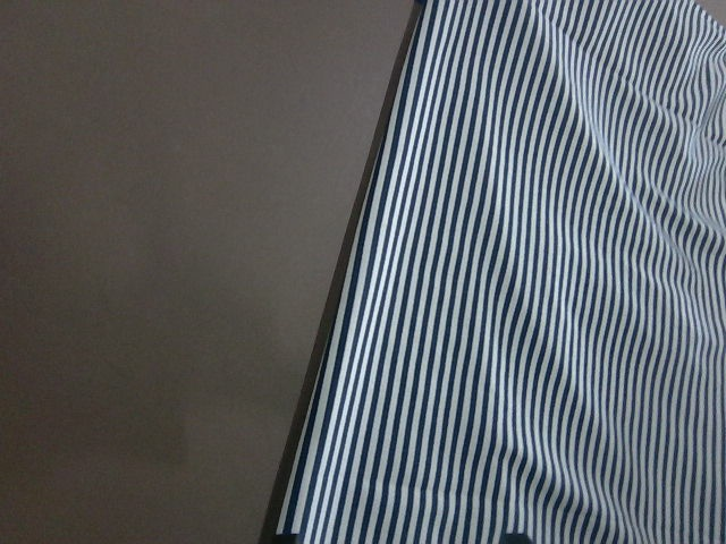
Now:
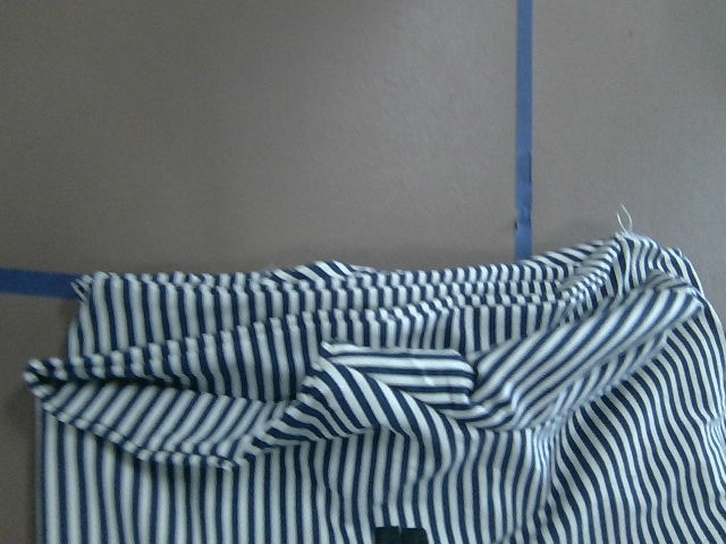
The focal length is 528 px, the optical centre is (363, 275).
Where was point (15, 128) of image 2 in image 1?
out of view
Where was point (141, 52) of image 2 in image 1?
out of view
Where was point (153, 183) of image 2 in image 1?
out of view
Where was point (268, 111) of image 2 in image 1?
out of view
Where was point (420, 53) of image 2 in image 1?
out of view
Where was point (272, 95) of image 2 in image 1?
out of view
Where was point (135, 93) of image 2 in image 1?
out of view
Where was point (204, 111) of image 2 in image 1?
out of view
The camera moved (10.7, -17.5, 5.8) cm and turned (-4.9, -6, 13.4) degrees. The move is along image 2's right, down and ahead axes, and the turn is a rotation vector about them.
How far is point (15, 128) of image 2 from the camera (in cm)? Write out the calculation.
Match in image 1: out of view, so can't triangulate
Depth by eye ≈ 20.9 cm
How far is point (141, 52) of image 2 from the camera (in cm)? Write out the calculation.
Match in image 1: out of view, so can't triangulate
Depth by eye ≈ 22.7 cm
